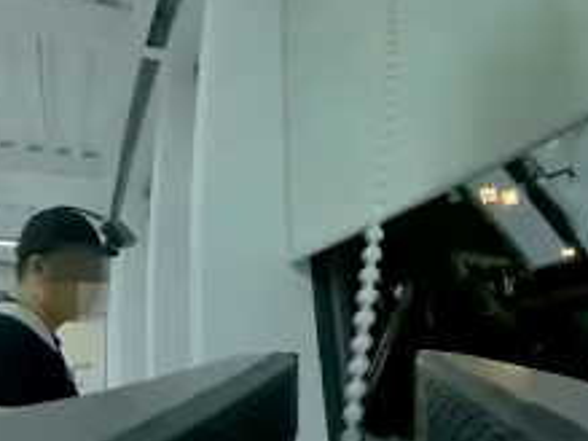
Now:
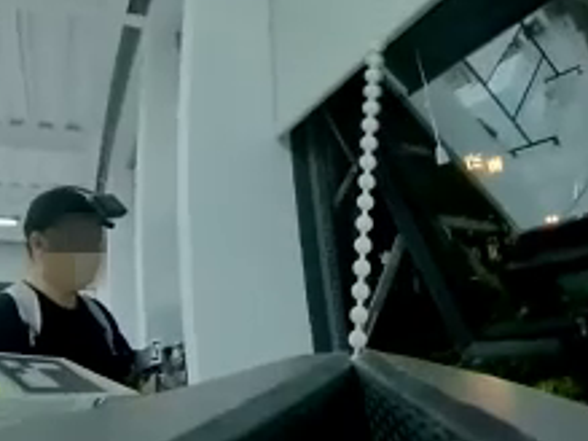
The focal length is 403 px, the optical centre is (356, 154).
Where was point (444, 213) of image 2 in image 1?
[457, 249]
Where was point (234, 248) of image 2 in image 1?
[246, 282]
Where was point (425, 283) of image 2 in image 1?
[438, 317]
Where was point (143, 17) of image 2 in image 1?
[162, 50]
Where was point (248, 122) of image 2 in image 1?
[261, 154]
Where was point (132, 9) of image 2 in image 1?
[151, 42]
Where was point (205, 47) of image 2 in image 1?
[221, 81]
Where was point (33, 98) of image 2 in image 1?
[51, 124]
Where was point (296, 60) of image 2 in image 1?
[311, 96]
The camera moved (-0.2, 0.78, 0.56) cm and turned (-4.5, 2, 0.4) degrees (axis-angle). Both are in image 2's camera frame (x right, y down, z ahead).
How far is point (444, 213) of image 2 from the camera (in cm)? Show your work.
In image 1: (457, 249)
Lens distortion: small
With the camera's turn undone = (457, 249) rotated by (4.5, -2, -0.4) degrees = (441, 215)
Shift in x = 441 - 444 = -3 px, too small to triangulate
Depth ≈ 106.3 cm
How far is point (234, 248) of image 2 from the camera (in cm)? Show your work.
In image 1: (246, 282)
Lens distortion: small
With the camera's turn undone = (246, 282) rotated by (4.5, -2, -0.4) degrees = (234, 250)
Shift in y = 250 - 248 = 2 px, too small to triangulate
Depth ≈ 74.7 cm
